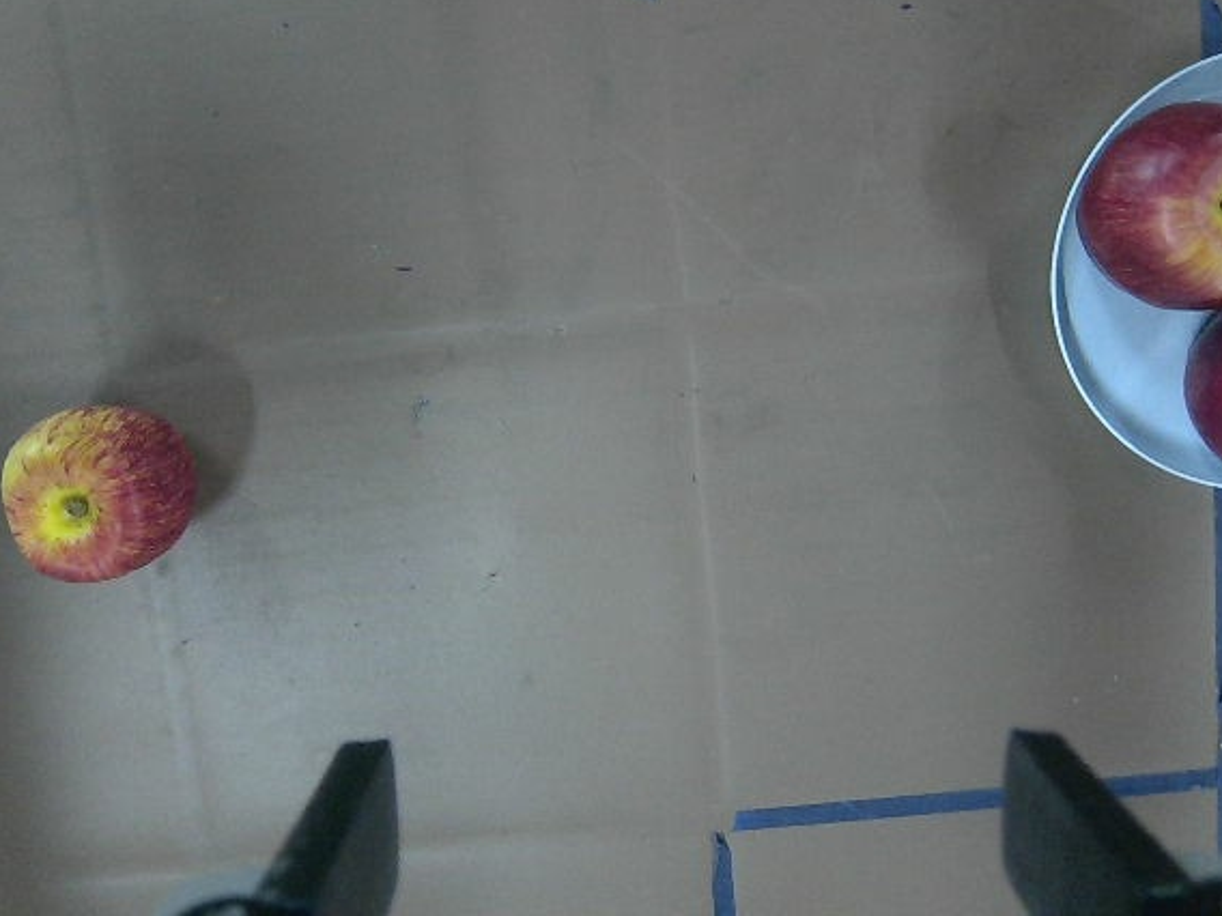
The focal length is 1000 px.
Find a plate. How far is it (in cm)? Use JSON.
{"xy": [1124, 347], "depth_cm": 43.0}
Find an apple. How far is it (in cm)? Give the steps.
Location: (95, 476)
Edges: (87, 406), (112, 576)
Size in the image = √((112 - 87)² + (576 - 406)²) = 172 px
Physical size ≈ 6.9 cm
Depth = focal length × physical size / size in the image = 1000 × 6.9 / 172 = 40.1 cm
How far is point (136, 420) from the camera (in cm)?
40.9
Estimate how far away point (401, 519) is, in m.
0.450
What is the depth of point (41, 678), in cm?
46.2
